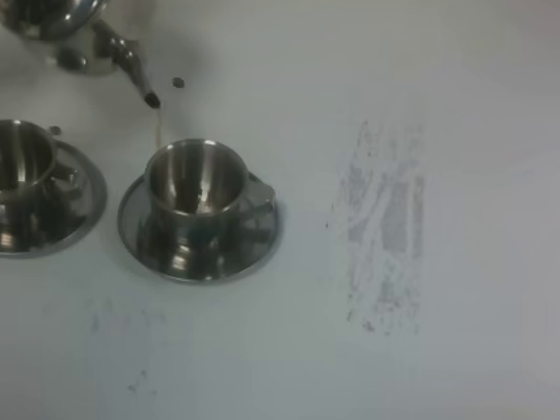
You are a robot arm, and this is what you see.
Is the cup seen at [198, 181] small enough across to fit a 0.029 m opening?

No.

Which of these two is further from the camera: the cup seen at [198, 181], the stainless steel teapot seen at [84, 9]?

cup

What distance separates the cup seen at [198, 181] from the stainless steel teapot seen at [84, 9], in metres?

0.118

